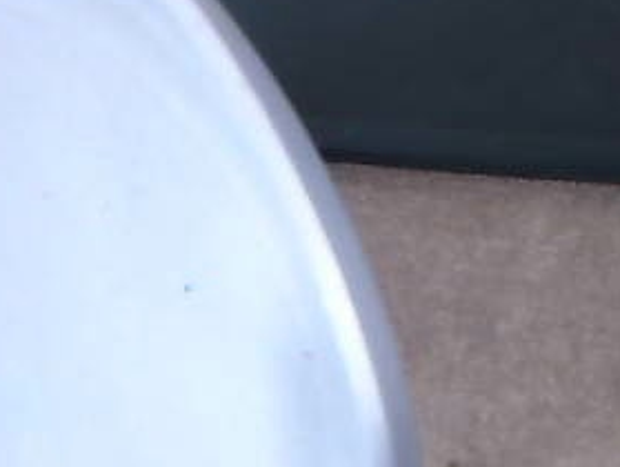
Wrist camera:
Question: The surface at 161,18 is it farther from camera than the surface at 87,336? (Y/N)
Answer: N.

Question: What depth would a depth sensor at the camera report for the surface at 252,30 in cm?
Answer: The depth is 36.4 cm.

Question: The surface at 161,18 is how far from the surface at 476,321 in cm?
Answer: That's roughly 19.5 cm.

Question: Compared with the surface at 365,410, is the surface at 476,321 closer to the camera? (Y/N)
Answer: N.

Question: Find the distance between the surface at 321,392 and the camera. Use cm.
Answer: Around 14.1 cm.

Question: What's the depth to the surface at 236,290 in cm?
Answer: I'd estimate 14.6 cm.

